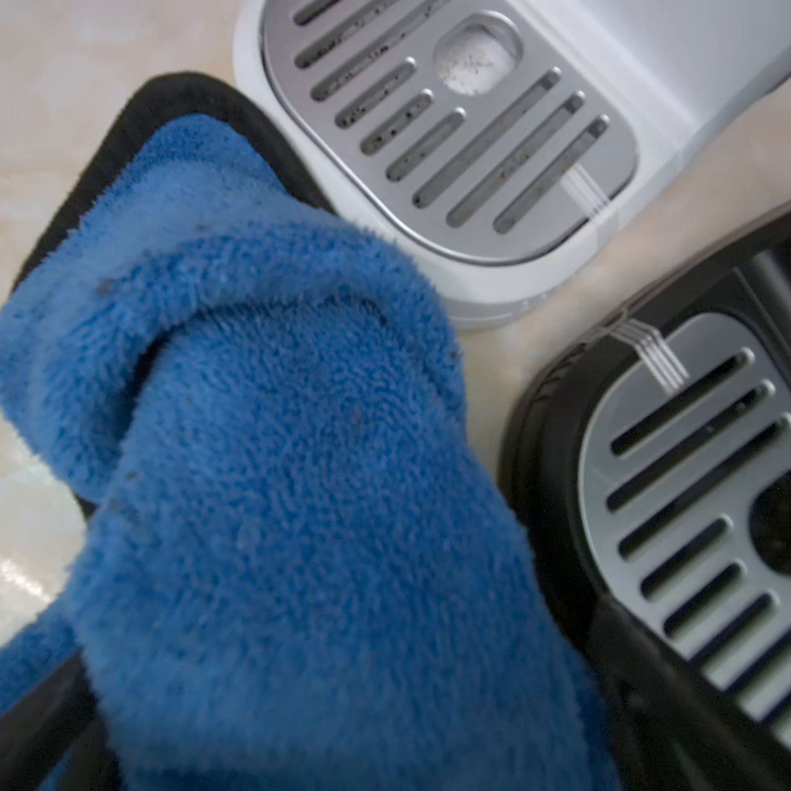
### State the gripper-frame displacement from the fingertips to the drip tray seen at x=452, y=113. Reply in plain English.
0.020 m right, 0.094 m up and 0.077 m forward to reach the drip tray seen at x=452, y=113.

